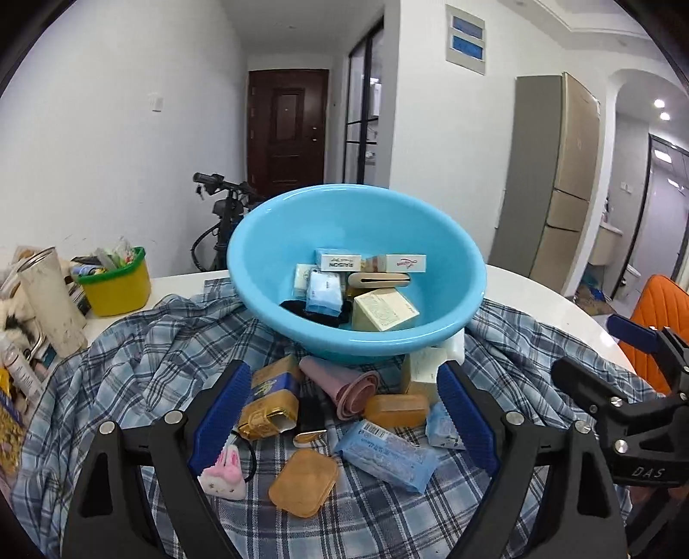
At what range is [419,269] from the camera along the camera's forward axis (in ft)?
1.069

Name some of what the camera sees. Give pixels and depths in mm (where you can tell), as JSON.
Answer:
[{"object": "gold-blue box", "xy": [271, 400], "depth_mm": 200}, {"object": "bunny hair tie", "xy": [223, 473]}, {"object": "blue tissue pack", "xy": [387, 456], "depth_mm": 186}, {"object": "pink roll", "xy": [339, 382], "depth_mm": 223}, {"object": "tan case", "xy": [304, 481], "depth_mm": 168}, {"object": "white tumbler", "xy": [51, 301]}]

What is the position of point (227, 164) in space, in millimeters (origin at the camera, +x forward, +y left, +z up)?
(2364, 1234, 1324)

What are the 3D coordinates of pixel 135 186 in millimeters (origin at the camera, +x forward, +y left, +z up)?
(774, 860, 430)

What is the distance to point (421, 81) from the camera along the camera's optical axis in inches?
45.11

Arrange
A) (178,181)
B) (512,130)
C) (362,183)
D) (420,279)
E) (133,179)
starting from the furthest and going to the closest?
1. (362,183)
2. (512,130)
3. (178,181)
4. (133,179)
5. (420,279)

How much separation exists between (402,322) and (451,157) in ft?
5.187

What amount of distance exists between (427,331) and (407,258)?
13.2 cm

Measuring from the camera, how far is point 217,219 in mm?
2116

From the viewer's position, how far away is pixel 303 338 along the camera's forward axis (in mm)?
202

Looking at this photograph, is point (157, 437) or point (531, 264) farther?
point (531, 264)

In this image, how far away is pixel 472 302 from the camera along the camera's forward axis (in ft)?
0.778

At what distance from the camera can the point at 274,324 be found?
20.8 centimetres

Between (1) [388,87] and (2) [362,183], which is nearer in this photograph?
(1) [388,87]

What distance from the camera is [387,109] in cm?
133.2

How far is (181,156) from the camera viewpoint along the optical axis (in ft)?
3.930

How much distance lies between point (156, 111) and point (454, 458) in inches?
59.88

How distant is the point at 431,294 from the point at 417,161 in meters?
1.376
